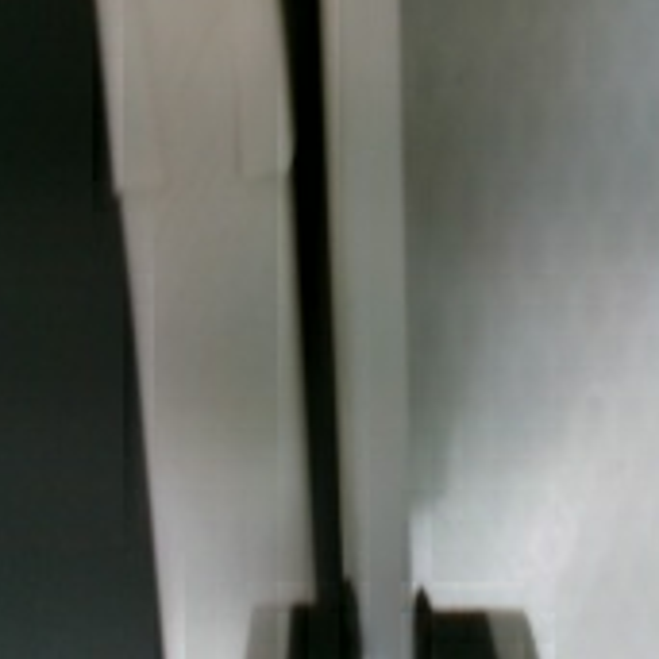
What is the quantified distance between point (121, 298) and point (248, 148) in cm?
4.1

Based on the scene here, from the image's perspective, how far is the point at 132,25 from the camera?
76 mm

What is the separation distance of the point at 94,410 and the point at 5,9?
0.040m

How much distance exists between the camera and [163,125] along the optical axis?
0.255 ft

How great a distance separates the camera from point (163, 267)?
0.080 meters

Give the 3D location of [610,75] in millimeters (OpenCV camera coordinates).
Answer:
(38, -19, 82)

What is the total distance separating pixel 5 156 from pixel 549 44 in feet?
0.286

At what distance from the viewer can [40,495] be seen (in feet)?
0.371

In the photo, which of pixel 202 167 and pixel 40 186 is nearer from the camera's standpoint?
pixel 202 167

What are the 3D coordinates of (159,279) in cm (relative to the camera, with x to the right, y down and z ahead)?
(-2.2, -0.4, 8.0)

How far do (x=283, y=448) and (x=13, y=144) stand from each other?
57 millimetres

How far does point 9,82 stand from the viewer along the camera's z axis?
0.337ft

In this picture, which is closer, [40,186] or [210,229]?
[210,229]

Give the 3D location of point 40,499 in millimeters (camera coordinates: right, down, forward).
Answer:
(-53, 17, 113)

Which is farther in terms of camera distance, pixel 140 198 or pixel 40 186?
pixel 40 186

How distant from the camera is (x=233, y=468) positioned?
84mm

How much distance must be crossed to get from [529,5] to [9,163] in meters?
0.085

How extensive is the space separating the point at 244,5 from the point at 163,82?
1.2cm

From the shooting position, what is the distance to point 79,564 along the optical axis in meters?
0.115

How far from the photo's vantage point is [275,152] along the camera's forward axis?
0.258 feet

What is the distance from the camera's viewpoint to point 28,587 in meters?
0.115
